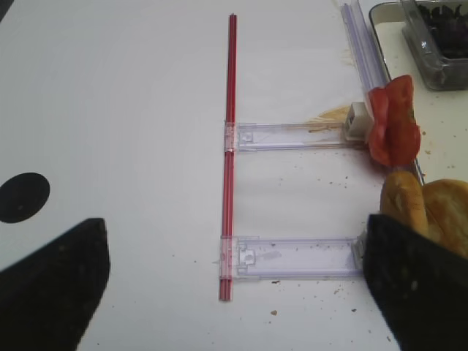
Operator: The plain bun halves located at 428,212 sideways from the fingers: how far?
Robot: 13.8 cm to the right
Operator: How far forward along the tool axis does the plain bun halves located at 428,212 sit relative to the gripper's fingertips?
Robot: 12.1 cm
